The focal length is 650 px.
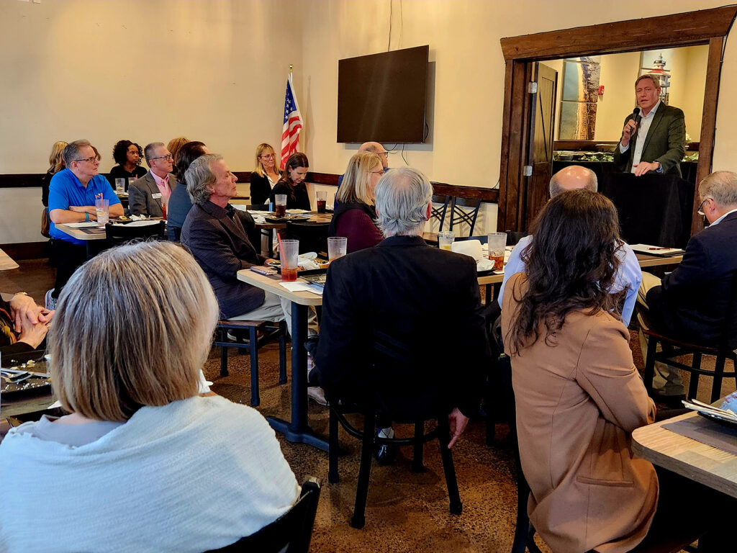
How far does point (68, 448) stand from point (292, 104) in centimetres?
805

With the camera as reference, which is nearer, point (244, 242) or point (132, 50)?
point (244, 242)

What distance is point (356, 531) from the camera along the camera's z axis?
2367 millimetres

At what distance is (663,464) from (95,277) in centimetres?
109

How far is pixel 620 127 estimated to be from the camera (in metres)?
9.51

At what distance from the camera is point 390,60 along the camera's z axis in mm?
7266

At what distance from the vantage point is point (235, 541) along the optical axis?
100 cm

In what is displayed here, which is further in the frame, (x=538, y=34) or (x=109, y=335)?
(x=538, y=34)

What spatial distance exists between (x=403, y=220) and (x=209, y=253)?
1392 millimetres

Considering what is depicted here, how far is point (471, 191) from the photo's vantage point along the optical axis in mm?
6668

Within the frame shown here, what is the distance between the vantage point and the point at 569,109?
866 cm

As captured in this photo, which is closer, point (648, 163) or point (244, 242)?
point (244, 242)

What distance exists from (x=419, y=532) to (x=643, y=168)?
3.70 metres

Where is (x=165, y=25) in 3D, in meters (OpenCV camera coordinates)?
(-2.46, -3.05, 7.96)

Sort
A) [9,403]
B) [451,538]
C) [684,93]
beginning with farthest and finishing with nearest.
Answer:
1. [684,93]
2. [451,538]
3. [9,403]

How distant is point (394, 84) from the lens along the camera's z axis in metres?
7.27

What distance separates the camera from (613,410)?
61.5 inches

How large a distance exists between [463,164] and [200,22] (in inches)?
155

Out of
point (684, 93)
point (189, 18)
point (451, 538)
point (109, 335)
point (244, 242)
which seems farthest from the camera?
point (684, 93)

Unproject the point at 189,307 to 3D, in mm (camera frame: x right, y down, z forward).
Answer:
(-285, 50, 1041)

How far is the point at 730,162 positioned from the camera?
4.59 meters

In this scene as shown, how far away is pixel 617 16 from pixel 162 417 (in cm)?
526

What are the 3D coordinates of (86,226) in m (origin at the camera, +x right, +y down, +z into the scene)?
(-1.99, -0.35, 4.61)
